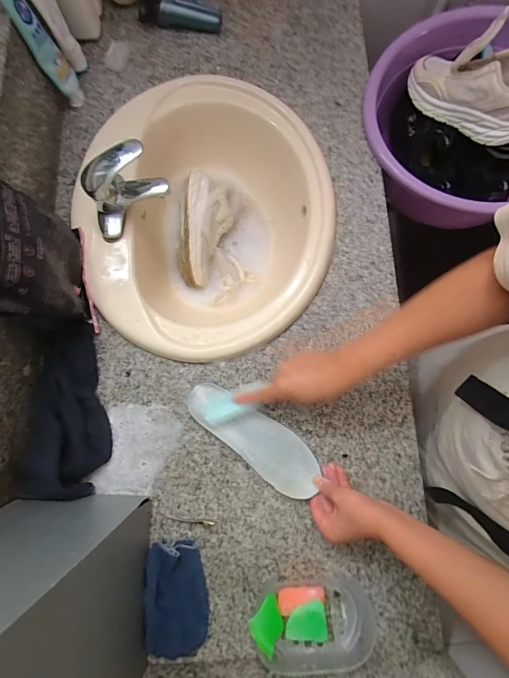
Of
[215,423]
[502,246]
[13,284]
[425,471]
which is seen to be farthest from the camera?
[425,471]

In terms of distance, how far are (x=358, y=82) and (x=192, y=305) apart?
545 mm

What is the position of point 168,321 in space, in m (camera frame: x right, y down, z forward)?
(-0.144, -0.030, 0.569)

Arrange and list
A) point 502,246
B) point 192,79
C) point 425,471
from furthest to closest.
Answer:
1. point 192,79
2. point 425,471
3. point 502,246

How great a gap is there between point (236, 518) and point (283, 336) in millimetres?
289

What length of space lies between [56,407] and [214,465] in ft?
0.839

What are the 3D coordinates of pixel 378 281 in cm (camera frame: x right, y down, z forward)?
(21.3, -9.9, 58.1)

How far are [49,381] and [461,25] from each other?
3.227ft

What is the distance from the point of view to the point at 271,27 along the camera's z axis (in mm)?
690

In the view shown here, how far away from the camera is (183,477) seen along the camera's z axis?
0.521 metres

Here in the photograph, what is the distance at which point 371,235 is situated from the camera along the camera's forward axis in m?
0.598

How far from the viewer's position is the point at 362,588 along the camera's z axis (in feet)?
1.609

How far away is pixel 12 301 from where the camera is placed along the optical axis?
16.98 inches

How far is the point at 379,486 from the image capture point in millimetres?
516

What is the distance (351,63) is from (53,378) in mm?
806

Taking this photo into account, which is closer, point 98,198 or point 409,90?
point 98,198

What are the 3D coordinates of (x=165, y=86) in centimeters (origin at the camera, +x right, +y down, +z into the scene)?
(-17.0, -48.2, 64.9)

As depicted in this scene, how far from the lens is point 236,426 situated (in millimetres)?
517

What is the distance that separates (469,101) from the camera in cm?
62.1

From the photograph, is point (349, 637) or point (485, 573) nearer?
point (485, 573)

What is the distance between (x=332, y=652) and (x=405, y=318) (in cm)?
44.1

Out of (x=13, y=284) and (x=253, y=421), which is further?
(x=253, y=421)

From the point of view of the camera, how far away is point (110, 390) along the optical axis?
546 mm
